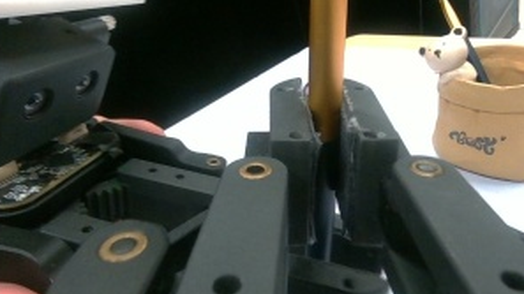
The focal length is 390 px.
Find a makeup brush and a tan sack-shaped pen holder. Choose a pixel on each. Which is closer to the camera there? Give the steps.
Makeup brush: at (329, 4), depth ≈ 8.8 cm
Tan sack-shaped pen holder: at (498, 118), depth ≈ 24.5 cm
Comparison: 8.8 < 24.5
Closer to the camera: makeup brush
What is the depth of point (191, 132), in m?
0.471
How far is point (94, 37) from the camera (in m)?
0.129
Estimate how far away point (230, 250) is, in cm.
5.2
